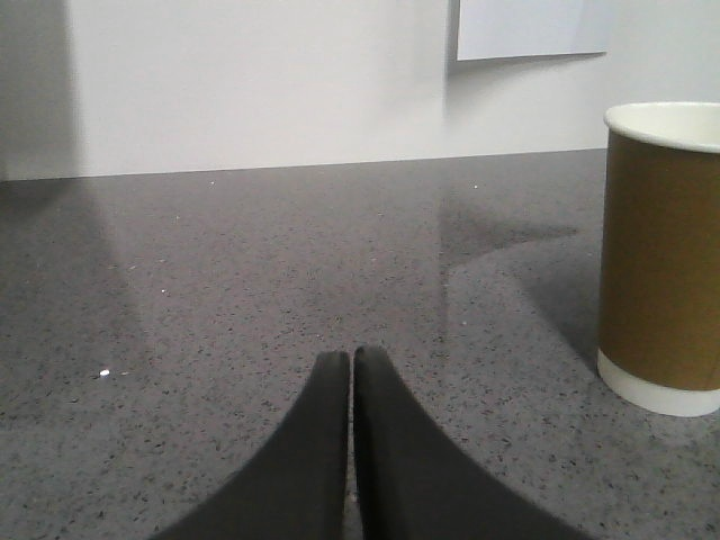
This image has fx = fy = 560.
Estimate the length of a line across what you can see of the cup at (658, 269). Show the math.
Real size ≈ 14.3 cm
Edges: (658, 102), (658, 412)
Size in pixels = 412 − 102 = 310 px
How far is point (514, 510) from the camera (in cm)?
6.4
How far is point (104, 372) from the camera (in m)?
0.292
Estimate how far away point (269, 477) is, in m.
0.072
